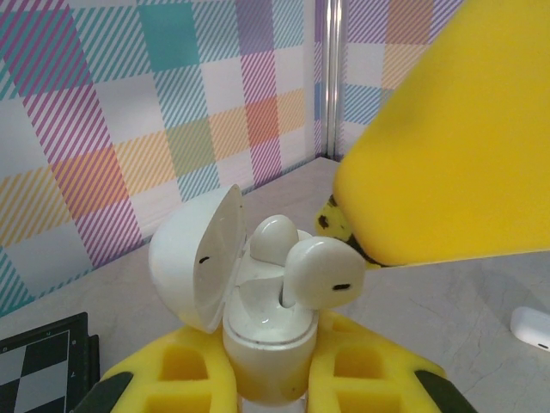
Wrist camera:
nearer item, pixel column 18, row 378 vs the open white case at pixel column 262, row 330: open white case at pixel column 262, row 330
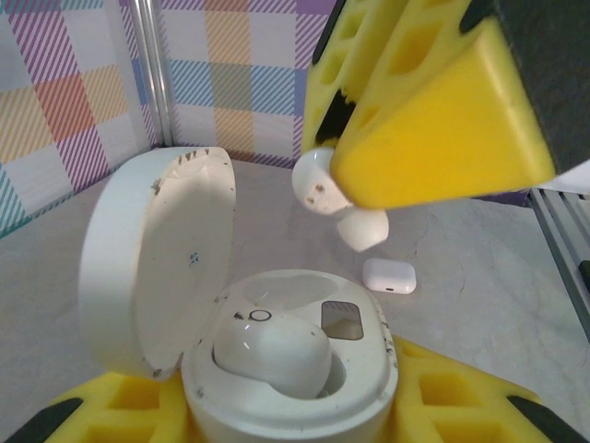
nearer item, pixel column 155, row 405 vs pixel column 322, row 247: pixel column 155, row 405
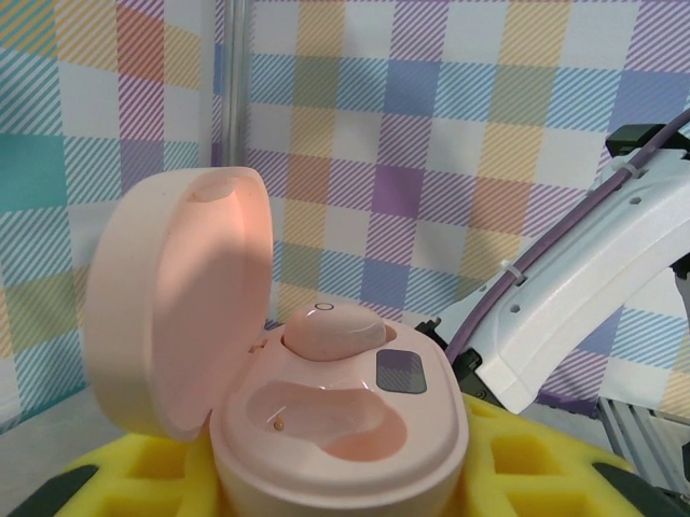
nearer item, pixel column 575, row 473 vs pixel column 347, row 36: pixel column 575, row 473
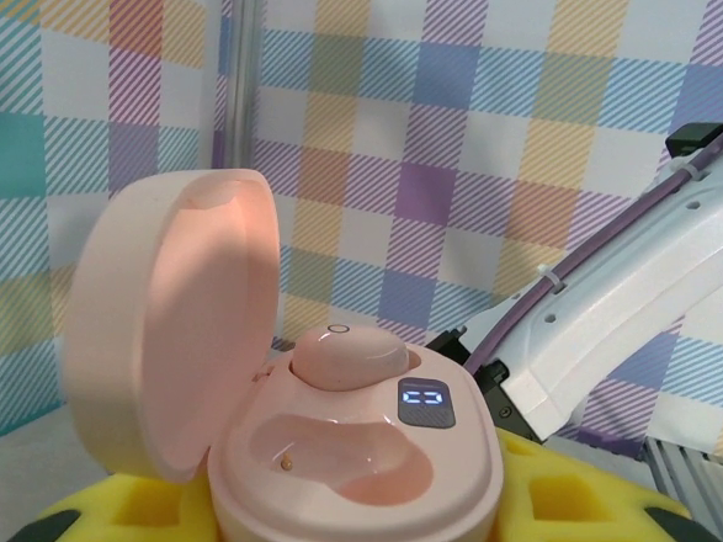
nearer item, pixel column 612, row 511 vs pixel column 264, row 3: pixel column 612, row 511
